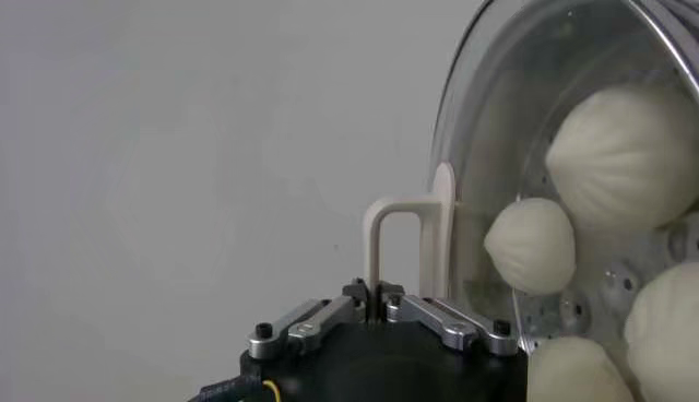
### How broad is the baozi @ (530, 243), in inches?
2.4 in.

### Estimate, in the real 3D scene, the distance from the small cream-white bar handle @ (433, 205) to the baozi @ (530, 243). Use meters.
0.089 m.

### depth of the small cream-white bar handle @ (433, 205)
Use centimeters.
23.3 cm.

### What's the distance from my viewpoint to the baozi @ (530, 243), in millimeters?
263 mm.

